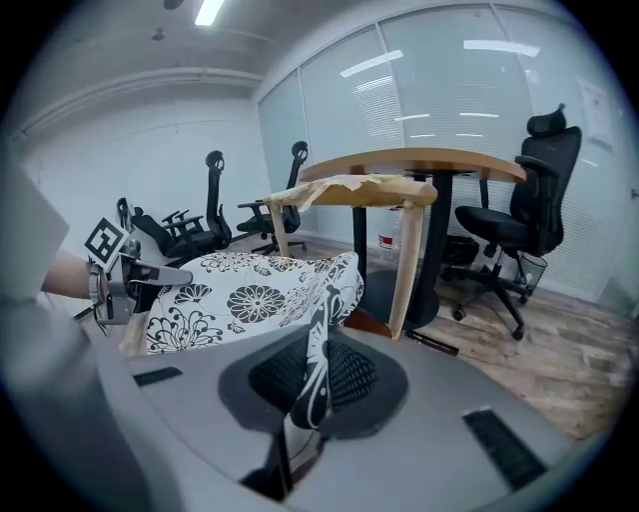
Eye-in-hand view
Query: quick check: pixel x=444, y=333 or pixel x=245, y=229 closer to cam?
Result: pixel x=444, y=333
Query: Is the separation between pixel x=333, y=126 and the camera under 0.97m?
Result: no
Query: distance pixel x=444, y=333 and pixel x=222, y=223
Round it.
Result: approx. 1.7m
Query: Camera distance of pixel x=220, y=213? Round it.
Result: approx. 1.2m
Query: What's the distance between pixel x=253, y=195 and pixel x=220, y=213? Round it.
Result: approx. 1.2m
